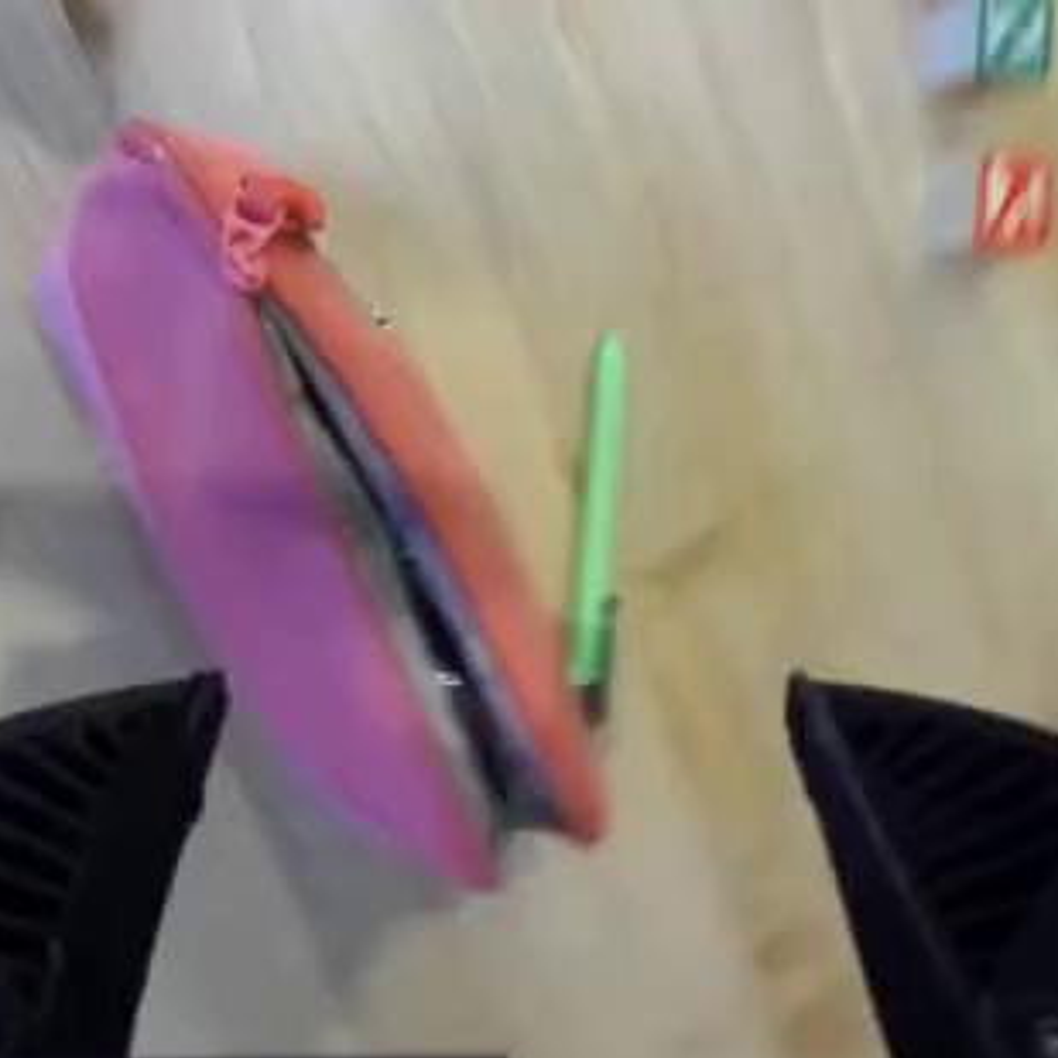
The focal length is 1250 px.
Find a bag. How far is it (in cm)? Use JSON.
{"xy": [316, 508], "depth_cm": 30.7}
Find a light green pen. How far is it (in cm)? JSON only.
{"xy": [604, 395], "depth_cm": 40.9}
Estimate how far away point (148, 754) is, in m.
0.18
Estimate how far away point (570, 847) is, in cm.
42.9
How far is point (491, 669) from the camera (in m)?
0.32
